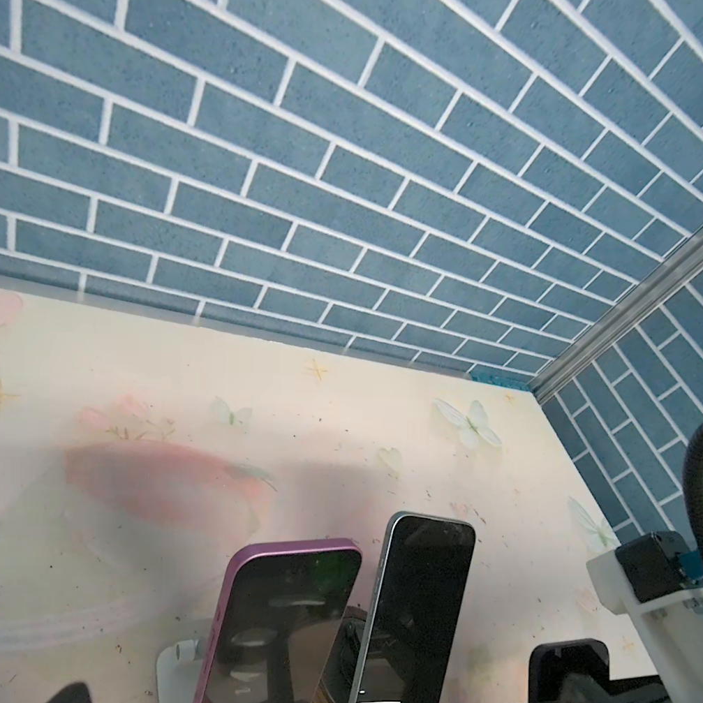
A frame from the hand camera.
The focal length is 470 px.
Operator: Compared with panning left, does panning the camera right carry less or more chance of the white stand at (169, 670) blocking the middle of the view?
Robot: less
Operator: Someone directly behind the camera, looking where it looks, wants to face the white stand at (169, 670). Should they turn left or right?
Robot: left
